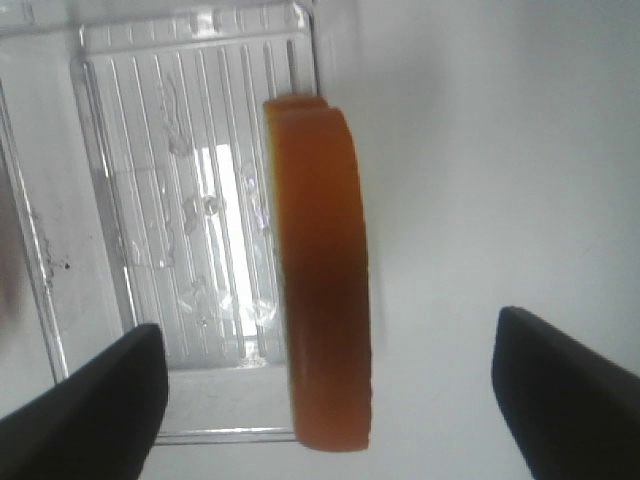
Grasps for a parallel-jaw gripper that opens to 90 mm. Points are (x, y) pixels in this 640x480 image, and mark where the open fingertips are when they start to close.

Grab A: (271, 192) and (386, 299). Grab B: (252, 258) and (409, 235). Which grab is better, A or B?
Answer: B

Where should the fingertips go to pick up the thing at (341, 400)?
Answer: [[255, 272], [410, 263]]

